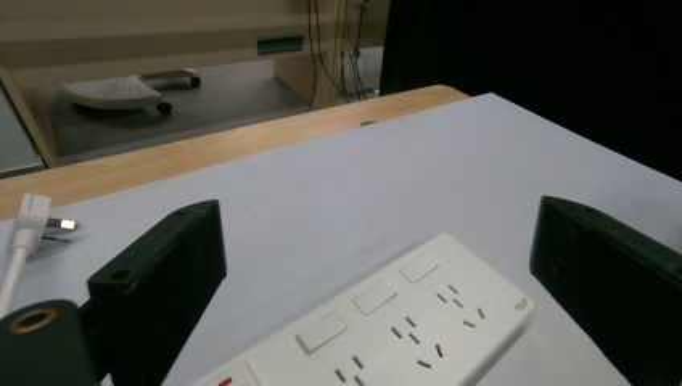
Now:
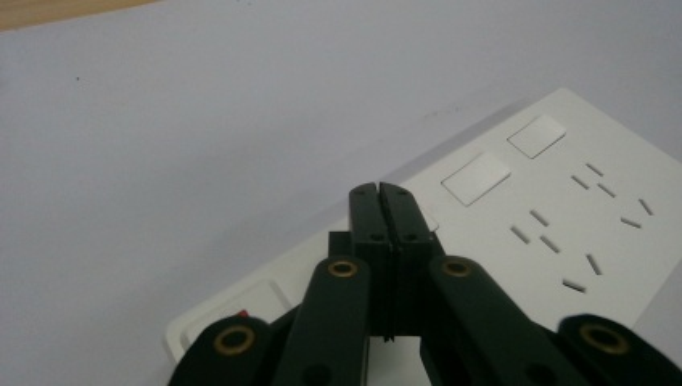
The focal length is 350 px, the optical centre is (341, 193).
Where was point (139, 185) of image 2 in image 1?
hidden
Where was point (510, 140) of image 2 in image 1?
[401, 271]
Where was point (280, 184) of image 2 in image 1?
[259, 300]
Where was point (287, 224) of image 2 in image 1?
[261, 327]
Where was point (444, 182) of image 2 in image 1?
[355, 300]
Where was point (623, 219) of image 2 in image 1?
[464, 321]
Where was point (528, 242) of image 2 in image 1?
[401, 337]
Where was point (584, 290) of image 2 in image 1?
[430, 367]
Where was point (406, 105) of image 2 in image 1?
[346, 243]
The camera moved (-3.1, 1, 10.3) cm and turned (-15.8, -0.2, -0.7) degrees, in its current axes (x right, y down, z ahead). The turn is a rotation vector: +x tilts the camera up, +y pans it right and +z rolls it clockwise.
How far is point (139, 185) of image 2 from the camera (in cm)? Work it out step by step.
Same point in image 1: hidden, so can't triangulate
Estimated depth ≈ 15.1 cm
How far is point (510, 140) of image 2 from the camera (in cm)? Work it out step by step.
Same point in image 1: (401, 271)
Lens distortion: small
With the camera's turn undone = (401, 271) rotated by (15.8, 0.2, 0.7) degrees = (401, 174)
Disparity in x = 401 - 510 = -109 px
Pixels from centre = 401 - 341 = 60 px
Depth = (focal length × move right - pixels from centre × move ahead) / disparity = (350 × (-3.1) - 60 × 10.3) / (-109) = (-1085 - 618) / (-109) = -1703 / (-109) = 15.6 cm
